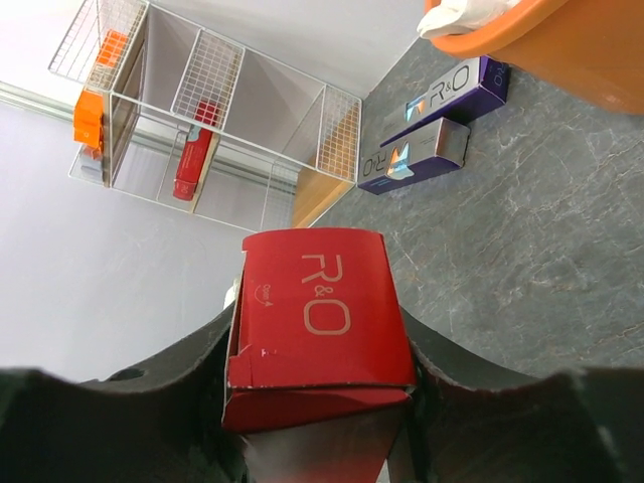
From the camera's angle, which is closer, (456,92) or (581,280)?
(581,280)

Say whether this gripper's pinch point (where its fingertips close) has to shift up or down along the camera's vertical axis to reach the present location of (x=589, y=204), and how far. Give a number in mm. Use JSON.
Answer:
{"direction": "up", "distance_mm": 50}

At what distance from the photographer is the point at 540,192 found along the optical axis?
34.3cm

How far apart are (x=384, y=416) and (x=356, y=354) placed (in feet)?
0.05

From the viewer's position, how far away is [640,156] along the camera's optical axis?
27.5 cm

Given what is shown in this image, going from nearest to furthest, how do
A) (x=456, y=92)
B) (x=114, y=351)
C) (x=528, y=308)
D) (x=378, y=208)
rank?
(x=528, y=308) < (x=456, y=92) < (x=378, y=208) < (x=114, y=351)

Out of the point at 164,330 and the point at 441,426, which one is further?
the point at 164,330

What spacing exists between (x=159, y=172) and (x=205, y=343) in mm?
937

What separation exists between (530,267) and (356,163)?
0.43m

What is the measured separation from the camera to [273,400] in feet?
0.26

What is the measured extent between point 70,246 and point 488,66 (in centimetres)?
83.0

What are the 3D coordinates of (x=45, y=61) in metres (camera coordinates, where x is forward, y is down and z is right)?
(0.765, -0.355, -0.540)

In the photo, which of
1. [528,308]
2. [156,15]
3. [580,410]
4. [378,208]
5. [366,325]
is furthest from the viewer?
[156,15]

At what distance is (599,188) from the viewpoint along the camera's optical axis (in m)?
0.30

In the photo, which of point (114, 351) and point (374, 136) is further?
point (114, 351)

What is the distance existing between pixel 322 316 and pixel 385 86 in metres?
0.68

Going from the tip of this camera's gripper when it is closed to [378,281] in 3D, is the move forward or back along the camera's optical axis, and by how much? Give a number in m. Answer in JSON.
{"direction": "back", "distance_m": 0.048}

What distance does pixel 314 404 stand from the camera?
82 mm

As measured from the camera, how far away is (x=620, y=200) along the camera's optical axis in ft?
0.92

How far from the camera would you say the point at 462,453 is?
0.06m

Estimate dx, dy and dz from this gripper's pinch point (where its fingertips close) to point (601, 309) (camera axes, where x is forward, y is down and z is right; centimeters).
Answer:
(12.3, 2.6, 19.9)

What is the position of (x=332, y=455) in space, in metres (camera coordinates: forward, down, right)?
(0.097, 0.053, 0.003)

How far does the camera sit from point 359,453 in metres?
0.10

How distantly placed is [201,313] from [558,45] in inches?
32.53

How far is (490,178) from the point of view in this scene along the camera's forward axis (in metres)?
0.40

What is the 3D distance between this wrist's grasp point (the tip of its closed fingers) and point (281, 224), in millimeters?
864

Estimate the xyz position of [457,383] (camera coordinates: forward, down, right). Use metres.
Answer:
(0.063, 0.023, 0.022)
